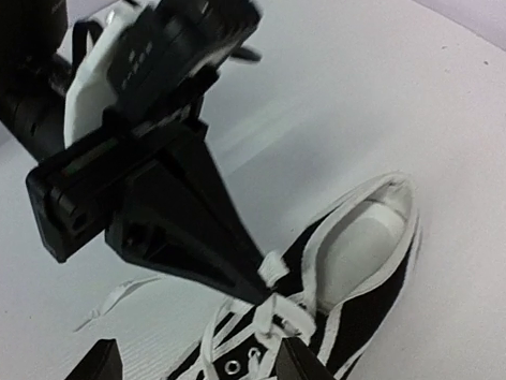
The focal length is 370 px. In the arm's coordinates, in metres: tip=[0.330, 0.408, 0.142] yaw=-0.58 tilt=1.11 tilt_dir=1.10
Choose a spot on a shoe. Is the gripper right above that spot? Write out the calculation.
Shoe: pixel (339, 280)
Going straight down, the gripper lands at: (242, 378)
Offset right in the picture: about 0.061 m
Offset up in the picture: about 0.054 m
Picture right, in the arm's axes = (cos(yaw), sin(yaw)) = (cos(-0.58), sin(-0.58)) = (0.836, -0.548)
Picture up, in the arm's axes = (-sin(yaw), cos(yaw)) = (0.548, 0.836)
Move = offset right * picture right + offset up * picture up = 0.061 * (0.836, -0.548) + 0.054 * (0.548, 0.836) = (0.081, 0.012) m
New position = tip + move = (0.330, 0.408) + (0.081, 0.012) = (0.411, 0.420) m
Length of the move = sqrt(0.081^2 + 0.012^2) = 0.082 m
Lined up (within 0.02 m)? 0.082 >= 0.02, so no
